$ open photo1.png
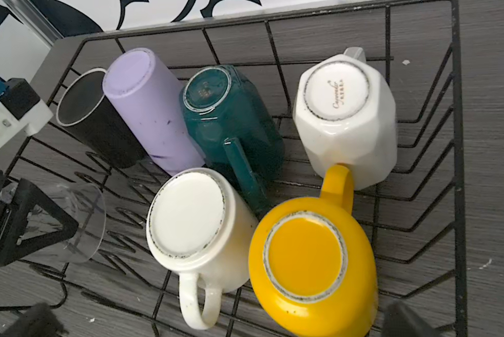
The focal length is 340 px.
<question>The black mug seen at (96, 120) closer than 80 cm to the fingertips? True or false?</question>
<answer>True</answer>
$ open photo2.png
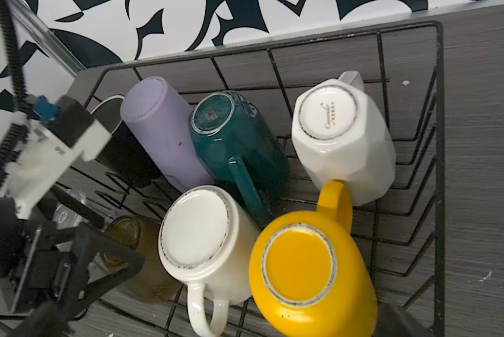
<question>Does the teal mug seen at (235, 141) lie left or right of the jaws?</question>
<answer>Right</answer>
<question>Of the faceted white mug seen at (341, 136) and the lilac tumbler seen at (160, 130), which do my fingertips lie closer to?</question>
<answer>The faceted white mug</answer>
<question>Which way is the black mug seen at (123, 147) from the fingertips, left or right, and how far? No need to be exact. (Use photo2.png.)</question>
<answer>Left: 12 cm</answer>
